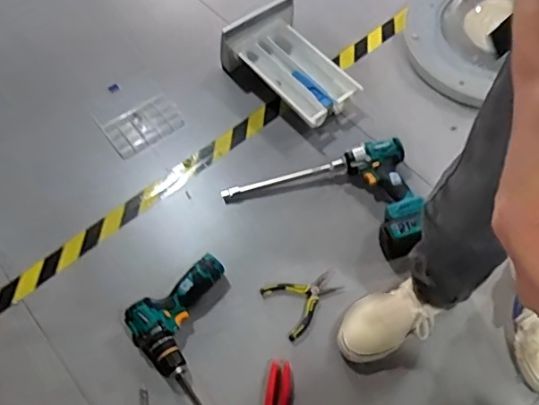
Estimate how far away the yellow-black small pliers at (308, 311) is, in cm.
101.3
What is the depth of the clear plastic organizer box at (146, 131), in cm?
123.1
